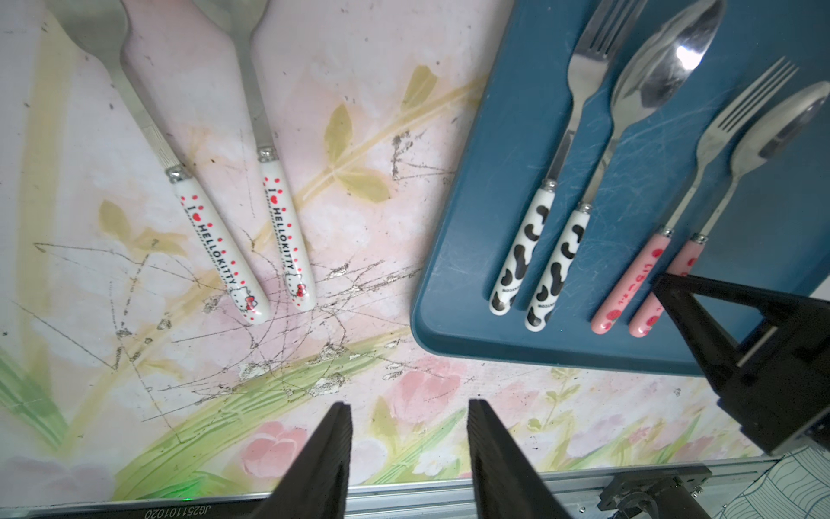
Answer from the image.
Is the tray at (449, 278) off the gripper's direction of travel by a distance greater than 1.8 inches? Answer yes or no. no
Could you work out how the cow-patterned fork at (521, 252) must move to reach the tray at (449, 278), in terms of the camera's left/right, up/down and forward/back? 1.7 inches to the left, 0.6 inches down, 0.6 inches forward
